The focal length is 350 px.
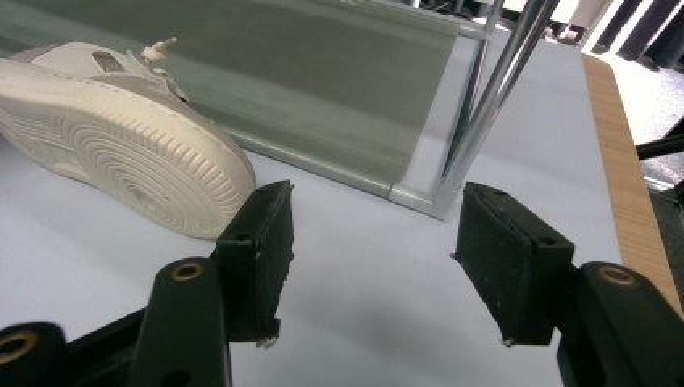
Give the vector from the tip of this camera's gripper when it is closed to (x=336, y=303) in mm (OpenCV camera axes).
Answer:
(-11, 47, 56)

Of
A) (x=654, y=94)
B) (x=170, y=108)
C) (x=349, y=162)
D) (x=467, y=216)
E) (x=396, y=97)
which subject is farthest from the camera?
(x=654, y=94)

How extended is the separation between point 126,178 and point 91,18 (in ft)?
0.842

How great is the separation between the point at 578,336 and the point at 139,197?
0.593ft

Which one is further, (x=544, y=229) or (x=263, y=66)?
(x=263, y=66)

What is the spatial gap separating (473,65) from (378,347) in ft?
0.929

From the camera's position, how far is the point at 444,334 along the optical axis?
16.4 cm

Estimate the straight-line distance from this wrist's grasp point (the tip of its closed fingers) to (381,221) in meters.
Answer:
0.093

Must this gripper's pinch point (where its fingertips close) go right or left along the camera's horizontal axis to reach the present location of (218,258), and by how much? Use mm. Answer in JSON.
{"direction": "left", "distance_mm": 34}

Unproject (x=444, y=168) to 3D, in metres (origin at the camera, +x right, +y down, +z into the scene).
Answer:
(0.069, -0.017, 0.237)

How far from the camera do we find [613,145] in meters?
0.296

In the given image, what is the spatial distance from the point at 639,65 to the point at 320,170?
2.335m

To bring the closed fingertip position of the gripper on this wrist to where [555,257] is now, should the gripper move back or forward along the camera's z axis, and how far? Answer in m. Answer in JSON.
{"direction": "back", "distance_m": 0.044}

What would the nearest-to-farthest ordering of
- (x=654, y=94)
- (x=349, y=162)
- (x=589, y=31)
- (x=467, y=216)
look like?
(x=467, y=216), (x=349, y=162), (x=589, y=31), (x=654, y=94)

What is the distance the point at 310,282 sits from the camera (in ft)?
0.571

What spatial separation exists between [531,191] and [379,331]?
5.70 inches

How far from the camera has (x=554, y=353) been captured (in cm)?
16.2

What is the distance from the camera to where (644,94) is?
5.356ft

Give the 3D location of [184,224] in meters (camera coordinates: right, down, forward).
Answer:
(-0.079, 0.016, 0.176)

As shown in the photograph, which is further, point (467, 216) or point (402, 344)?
point (402, 344)

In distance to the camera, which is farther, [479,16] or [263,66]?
[479,16]

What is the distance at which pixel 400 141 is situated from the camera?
248 mm

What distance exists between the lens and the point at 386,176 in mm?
222

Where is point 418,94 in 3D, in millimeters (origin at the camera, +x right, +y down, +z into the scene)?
(64, -82, 290)

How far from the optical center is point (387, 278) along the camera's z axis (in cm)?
18.0

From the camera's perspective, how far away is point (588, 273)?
6.5 centimetres

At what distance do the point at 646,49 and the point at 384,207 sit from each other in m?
2.369
